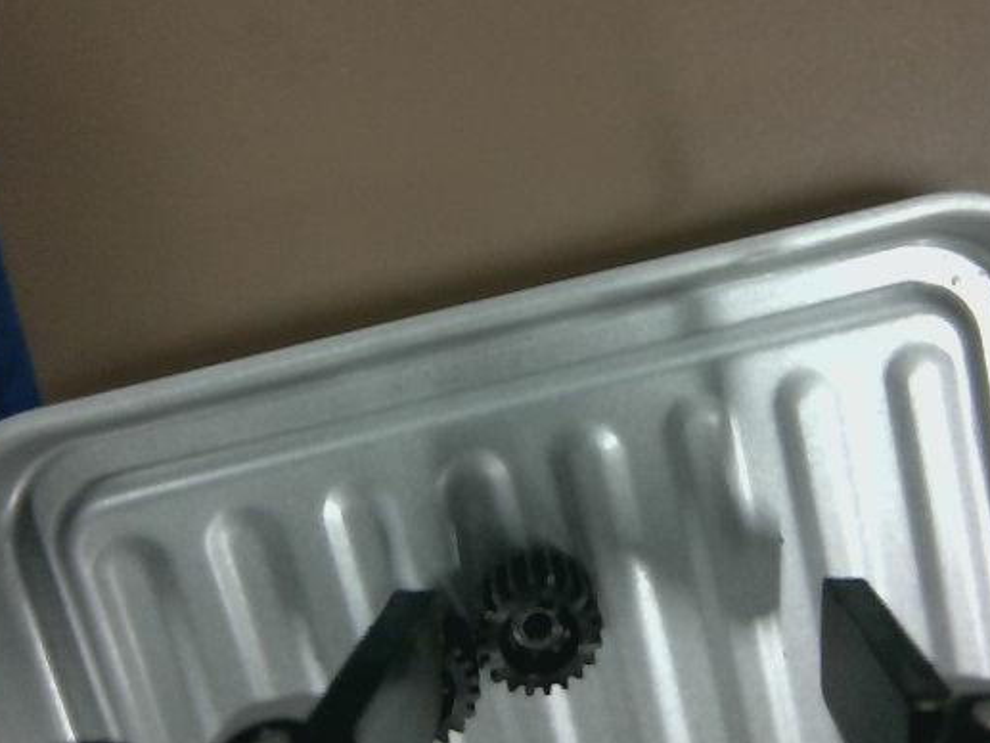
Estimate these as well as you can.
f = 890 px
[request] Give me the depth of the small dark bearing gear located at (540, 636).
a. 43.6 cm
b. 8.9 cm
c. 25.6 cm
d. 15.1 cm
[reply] d. 15.1 cm
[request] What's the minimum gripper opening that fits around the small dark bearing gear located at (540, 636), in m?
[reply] 0.020 m
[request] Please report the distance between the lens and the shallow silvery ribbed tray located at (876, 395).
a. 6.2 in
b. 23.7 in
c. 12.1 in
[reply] a. 6.2 in
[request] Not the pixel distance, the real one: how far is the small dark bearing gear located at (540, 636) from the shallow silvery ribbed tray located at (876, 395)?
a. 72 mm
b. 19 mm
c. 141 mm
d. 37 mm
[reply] a. 72 mm
